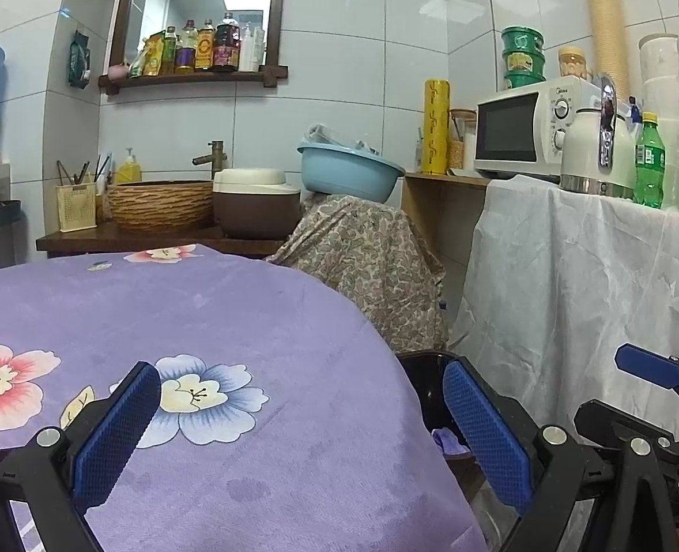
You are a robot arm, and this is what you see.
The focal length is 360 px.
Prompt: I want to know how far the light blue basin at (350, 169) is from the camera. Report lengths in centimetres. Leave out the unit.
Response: 97.8

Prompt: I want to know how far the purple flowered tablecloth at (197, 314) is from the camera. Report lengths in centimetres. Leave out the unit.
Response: 43.2

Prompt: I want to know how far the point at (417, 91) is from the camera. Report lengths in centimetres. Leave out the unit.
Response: 130.9

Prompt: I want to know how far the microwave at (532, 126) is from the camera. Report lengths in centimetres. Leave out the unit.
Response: 74.2

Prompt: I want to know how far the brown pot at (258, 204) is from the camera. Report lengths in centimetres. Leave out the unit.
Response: 86.8

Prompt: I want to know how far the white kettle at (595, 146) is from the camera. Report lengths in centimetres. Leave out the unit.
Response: 47.6

